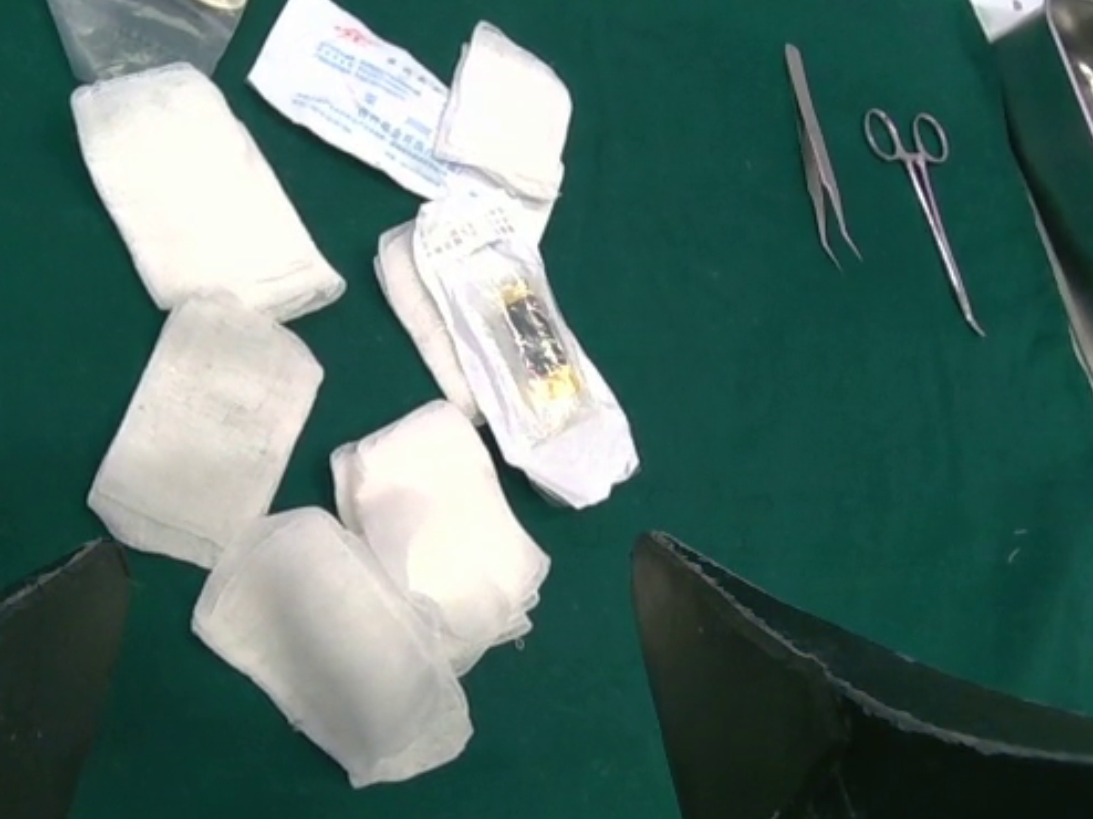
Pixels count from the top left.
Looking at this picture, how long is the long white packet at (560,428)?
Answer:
114mm.
